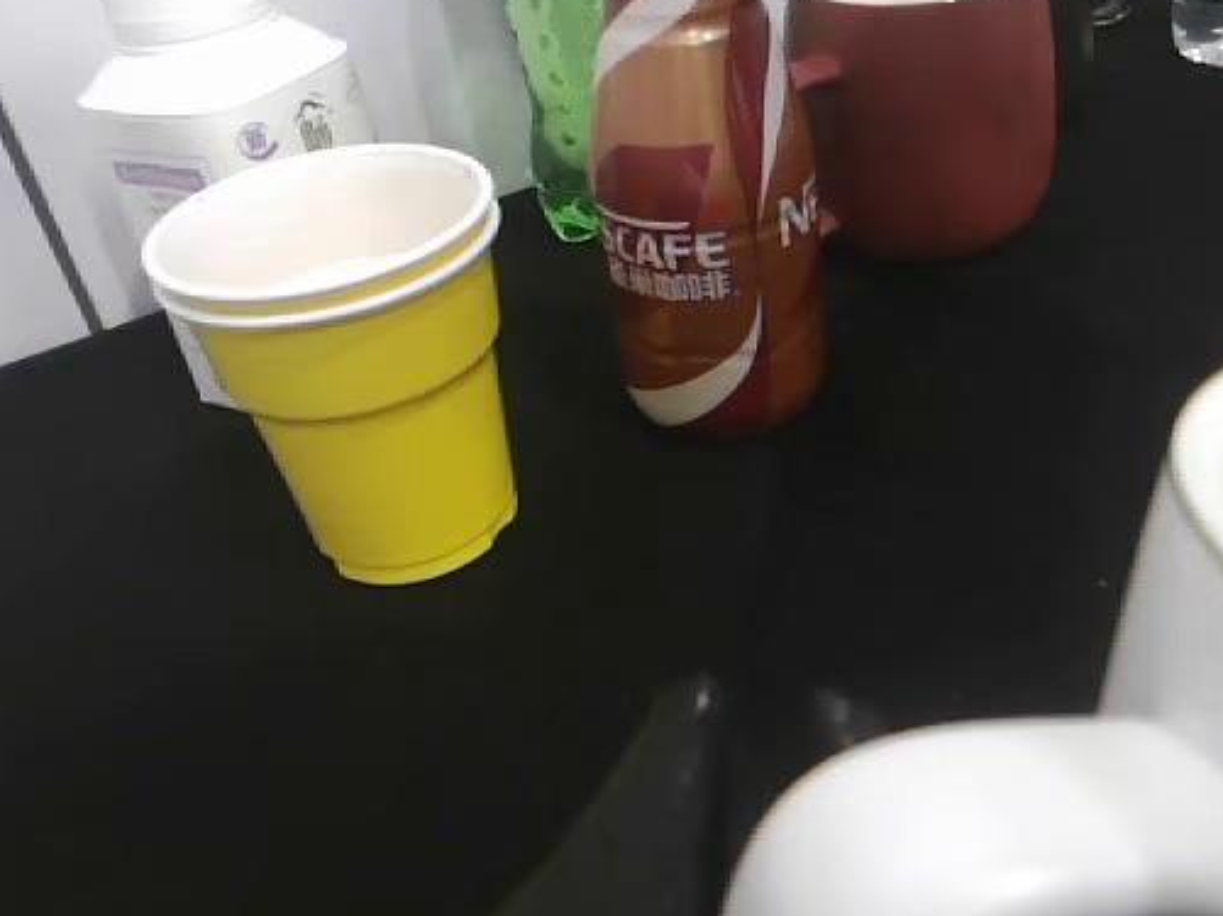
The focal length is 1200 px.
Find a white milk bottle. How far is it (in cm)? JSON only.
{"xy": [201, 52], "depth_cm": 29.1}
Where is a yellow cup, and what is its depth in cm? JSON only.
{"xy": [360, 360], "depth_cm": 23.6}
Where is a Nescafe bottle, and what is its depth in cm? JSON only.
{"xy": [701, 201], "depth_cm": 27.2}
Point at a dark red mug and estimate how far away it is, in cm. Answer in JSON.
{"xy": [936, 76], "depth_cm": 34.2}
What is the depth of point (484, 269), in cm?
25.2
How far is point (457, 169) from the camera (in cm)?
26.6
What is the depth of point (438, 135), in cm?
42.5
